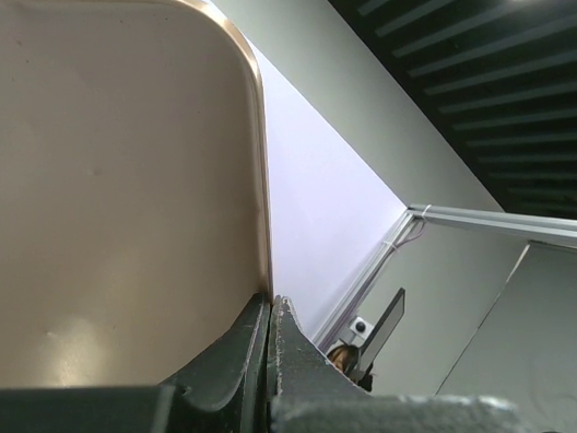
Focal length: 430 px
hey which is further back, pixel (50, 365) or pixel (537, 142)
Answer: It's pixel (537, 142).
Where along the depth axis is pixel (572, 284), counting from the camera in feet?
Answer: Looks like 7.8 feet.
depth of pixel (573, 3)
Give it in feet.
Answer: It's roughly 4.8 feet from the lens.
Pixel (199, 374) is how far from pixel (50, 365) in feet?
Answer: About 0.4 feet apart.
